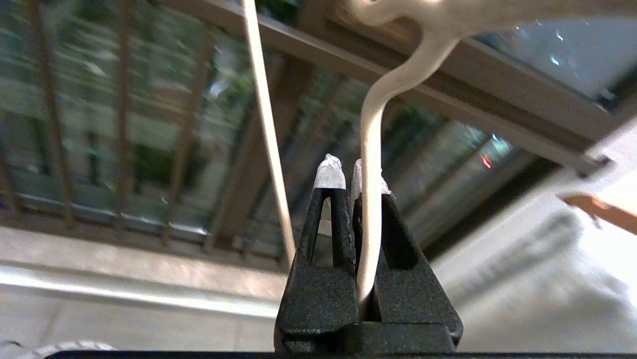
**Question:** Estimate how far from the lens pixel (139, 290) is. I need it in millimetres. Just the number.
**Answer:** 1116

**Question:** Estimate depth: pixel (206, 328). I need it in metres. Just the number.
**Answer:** 1.197

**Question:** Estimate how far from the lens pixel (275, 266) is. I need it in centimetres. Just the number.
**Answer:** 114.5

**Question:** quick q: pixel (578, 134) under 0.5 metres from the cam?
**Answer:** No.

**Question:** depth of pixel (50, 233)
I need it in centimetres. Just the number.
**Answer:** 95.8

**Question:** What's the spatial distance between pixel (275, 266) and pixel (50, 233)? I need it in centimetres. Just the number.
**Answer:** 69.0

